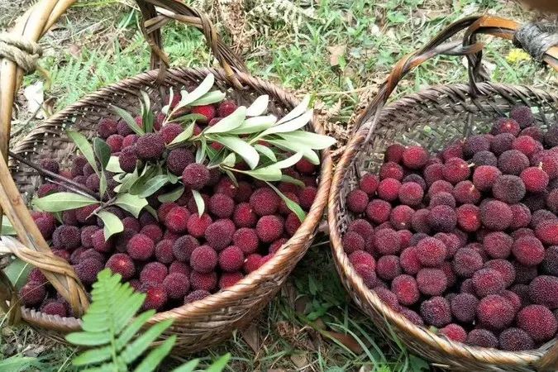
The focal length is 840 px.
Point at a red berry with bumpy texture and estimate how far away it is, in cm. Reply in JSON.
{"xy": [496, 215], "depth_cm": 71.4}
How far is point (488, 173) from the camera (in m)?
0.74
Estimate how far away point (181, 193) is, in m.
0.74
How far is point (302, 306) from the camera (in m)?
0.81
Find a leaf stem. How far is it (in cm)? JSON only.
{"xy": [55, 177], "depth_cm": 75.8}
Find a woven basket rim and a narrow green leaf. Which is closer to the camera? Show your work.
Woven basket rim: at (248, 278), depth ≈ 65.8 cm
Narrow green leaf: at (63, 202), depth ≈ 72.4 cm
Depths: 65.8 < 72.4
Closer to the camera: woven basket rim
